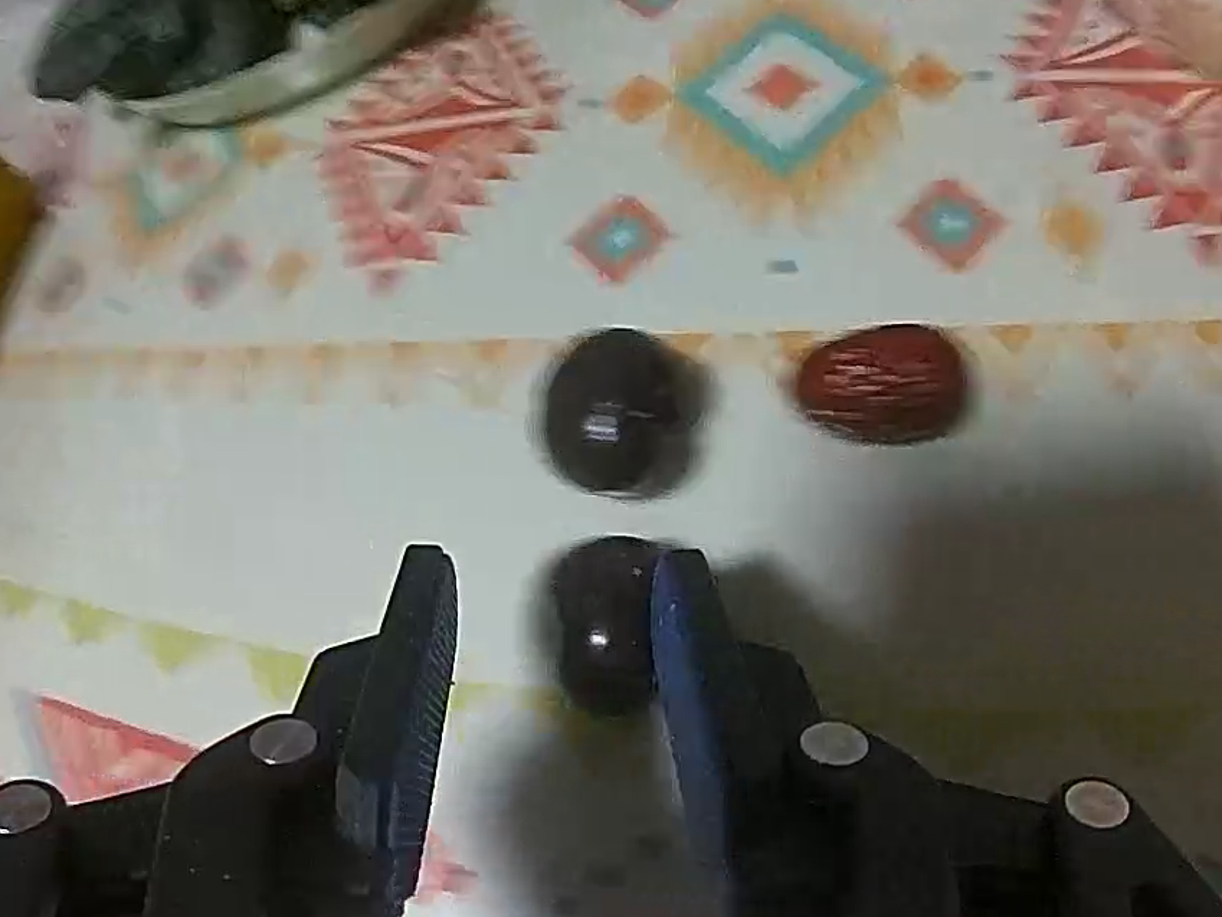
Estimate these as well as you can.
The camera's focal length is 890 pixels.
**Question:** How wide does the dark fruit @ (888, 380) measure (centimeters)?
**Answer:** 2.0 centimetres

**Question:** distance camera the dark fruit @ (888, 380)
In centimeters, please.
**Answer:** 13.7 centimetres

